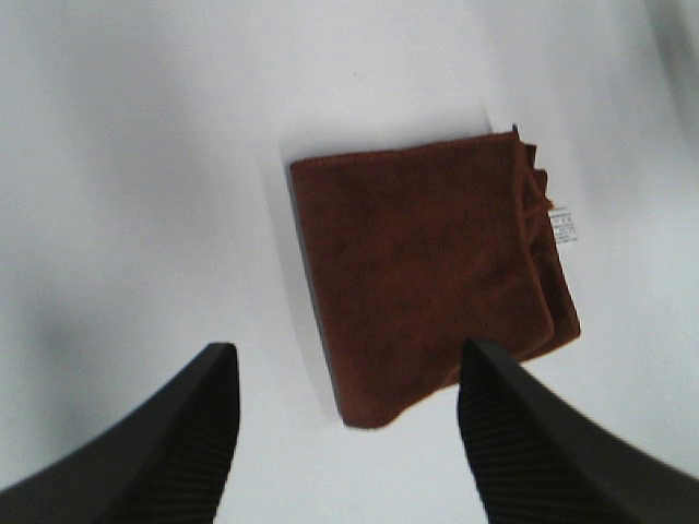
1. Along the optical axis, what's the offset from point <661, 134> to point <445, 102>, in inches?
-2.8 inches
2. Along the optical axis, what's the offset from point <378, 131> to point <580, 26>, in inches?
2.5 inches
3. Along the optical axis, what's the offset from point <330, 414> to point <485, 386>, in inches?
-7.8 inches
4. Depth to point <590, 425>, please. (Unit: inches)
3.3 inches
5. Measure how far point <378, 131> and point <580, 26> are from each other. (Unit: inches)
7.1 inches
